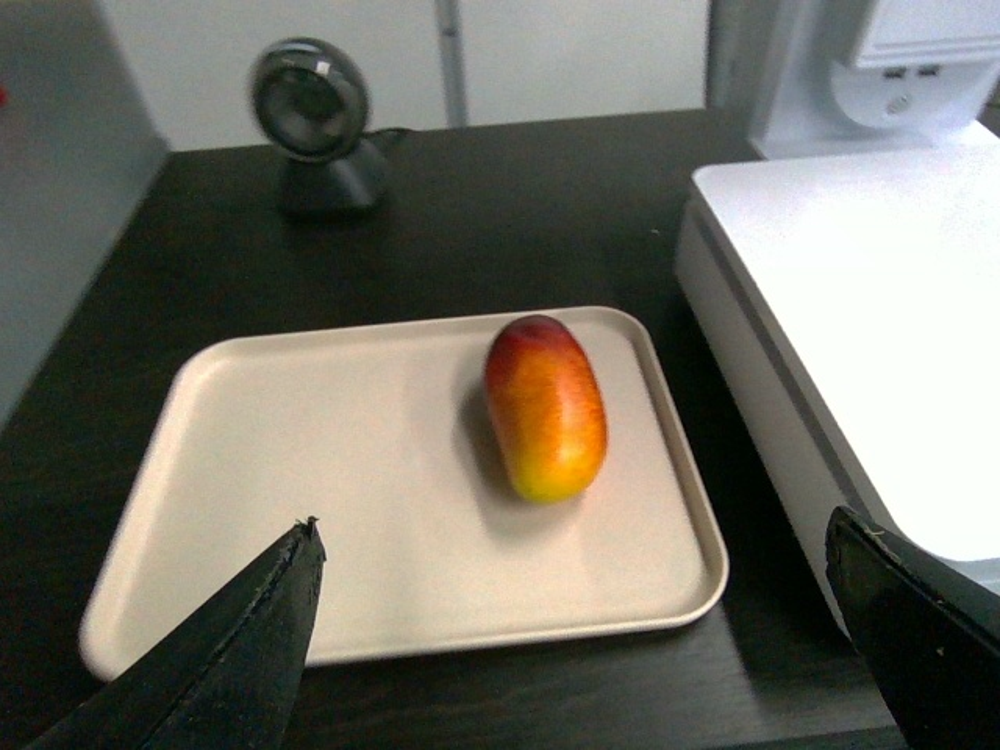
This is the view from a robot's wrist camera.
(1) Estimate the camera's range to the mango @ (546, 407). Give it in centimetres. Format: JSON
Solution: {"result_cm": 31.1}
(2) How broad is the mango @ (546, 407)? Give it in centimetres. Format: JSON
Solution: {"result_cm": 5.8}
